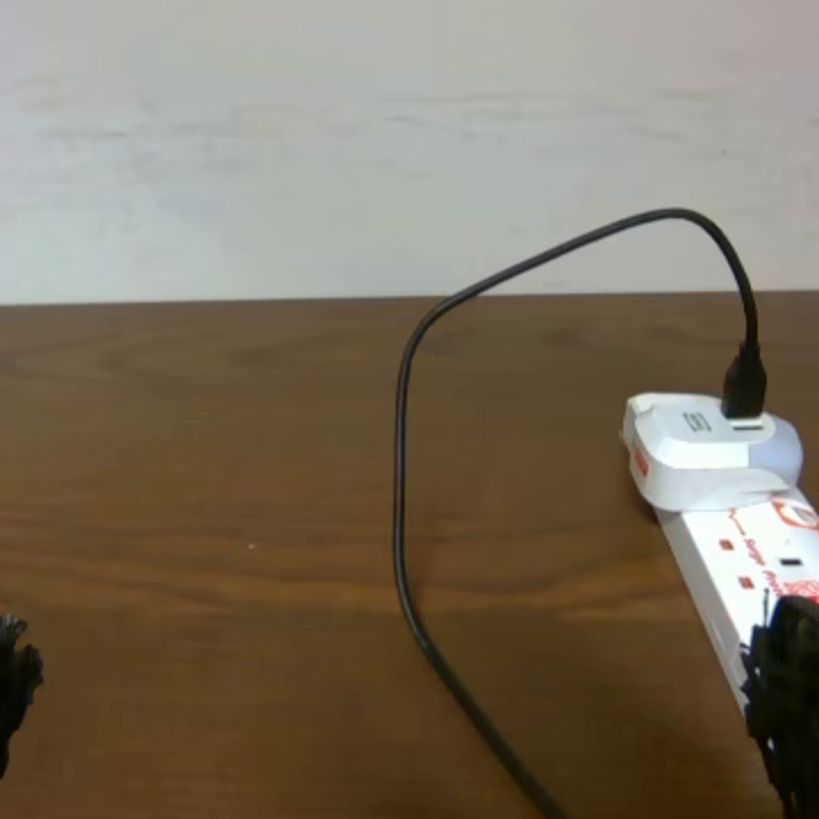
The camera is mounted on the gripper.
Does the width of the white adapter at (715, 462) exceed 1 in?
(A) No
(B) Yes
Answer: B
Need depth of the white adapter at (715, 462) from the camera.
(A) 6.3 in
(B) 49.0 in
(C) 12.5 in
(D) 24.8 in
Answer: C
